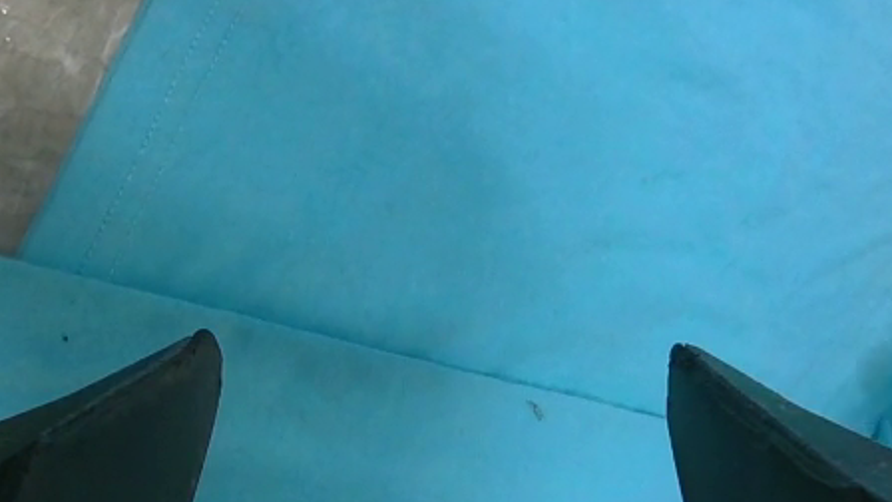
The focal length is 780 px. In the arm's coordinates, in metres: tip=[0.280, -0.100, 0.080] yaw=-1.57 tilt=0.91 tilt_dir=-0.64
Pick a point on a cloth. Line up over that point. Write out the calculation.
Cloth: at (510, 90)
Going straight down, the gripper lands at: (289, 290)
Error right in the image ~ 0.070 m
Error up in the image ~ 0.053 m
Image right, in the arm's axes = (cos(yaw), sin(yaw)) = (cos(-1.57), sin(-1.57)) = (0.001, -1.000)
Image up, in the arm's axes = (-sin(yaw), cos(yaw)) = (1.000, 0.001)
Move = error right * image right + error up * image up = 0.070 * (0.001, -1.000) + 0.053 * (1.000, 0.001) = (0.053, -0.070) m
New position = tip + move = (0.280, -0.100) + (0.053, -0.070) = (0.333, -0.170) m
Distance to move = sqrt(0.053**2 + (-0.070)**2) = 0.088 m
Lined up before moving (within 0.02 m)? 0.088 >= 0.02, so no
